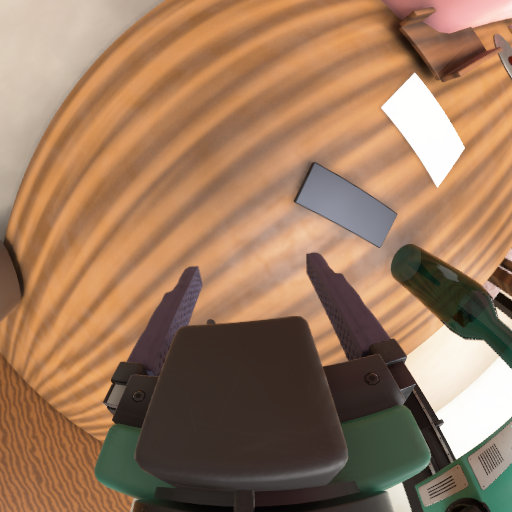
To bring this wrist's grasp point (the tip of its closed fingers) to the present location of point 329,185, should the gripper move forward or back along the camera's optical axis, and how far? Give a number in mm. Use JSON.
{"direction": "forward", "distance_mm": 65}

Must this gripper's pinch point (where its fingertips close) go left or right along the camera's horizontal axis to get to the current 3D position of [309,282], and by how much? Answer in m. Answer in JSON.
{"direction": "right", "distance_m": 0.072}

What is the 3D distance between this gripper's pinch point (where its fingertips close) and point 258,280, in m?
0.12

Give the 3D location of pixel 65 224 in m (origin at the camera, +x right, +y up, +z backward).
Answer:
(-0.291, 0.048, -0.253)

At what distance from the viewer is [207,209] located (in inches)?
9.94

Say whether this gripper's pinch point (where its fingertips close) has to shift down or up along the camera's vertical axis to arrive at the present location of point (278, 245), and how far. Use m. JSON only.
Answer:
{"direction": "up", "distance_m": 0.023}

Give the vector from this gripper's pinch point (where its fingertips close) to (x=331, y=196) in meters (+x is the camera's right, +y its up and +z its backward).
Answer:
(0.087, 0.077, -0.069)

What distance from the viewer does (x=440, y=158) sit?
22.0 cm

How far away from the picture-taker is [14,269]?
10.13 inches

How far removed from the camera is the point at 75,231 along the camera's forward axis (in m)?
0.26

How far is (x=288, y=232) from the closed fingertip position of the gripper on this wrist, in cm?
11.0

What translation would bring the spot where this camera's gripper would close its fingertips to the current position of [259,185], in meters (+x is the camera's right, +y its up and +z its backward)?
(0.006, 0.090, -0.075)

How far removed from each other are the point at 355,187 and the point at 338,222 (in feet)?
0.15

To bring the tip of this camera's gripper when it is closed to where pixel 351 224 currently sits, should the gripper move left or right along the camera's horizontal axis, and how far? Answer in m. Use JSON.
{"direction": "right", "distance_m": 0.116}

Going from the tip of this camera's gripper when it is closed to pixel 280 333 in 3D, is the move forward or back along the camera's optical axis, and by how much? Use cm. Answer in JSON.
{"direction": "back", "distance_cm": 12.4}

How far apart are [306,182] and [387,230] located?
0.405 ft

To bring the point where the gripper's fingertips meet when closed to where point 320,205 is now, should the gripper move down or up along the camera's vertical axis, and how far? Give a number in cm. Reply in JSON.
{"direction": "up", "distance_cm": 6.7}

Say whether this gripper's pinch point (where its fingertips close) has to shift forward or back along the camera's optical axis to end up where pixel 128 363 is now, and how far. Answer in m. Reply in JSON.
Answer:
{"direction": "back", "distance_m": 0.096}

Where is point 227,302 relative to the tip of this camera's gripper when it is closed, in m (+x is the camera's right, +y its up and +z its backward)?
(-0.036, -0.052, -0.128)
